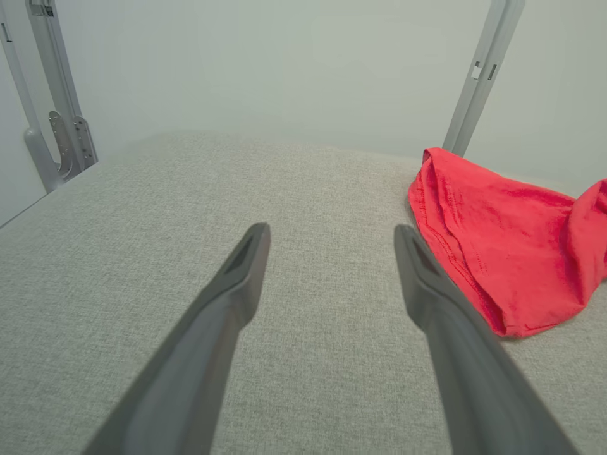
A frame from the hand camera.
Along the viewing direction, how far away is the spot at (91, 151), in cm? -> Close to 89 centimeters.
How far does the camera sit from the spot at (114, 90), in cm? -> About 80 centimeters from the camera.
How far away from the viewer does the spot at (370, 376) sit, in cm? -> Looks like 20 centimeters.
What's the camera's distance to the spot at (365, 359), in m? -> Close to 0.21 meters.
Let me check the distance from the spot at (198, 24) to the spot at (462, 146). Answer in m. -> About 0.72 meters apart.
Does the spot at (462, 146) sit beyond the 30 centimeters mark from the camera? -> yes
